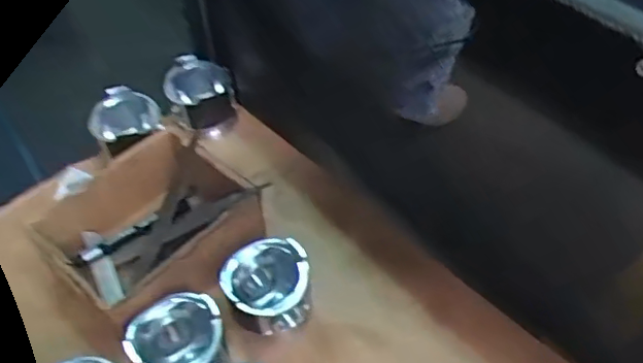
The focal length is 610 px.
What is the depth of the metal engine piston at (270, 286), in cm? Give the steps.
Endpoints: (265, 238), (264, 335)
Actual size ~ 9.8 cm
Size in pixels = sqrt((265 - 264)**2 + (335 - 238)**2) = 97 px
Depth = focal length * actual size / size in pixels = 610 * 9.8 / 97 = 61.6 cm
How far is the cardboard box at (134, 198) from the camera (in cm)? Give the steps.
Endpoints: (113, 321), (257, 198)
Actual size ~ 20.4 cm
Size in pixels = sqrt((257 - 113)**2 + (321 - 198)**2) = 189 px
Depth = focal length * actual size / size in pixels = 610 * 20.4 / 189 = 65.8 cm
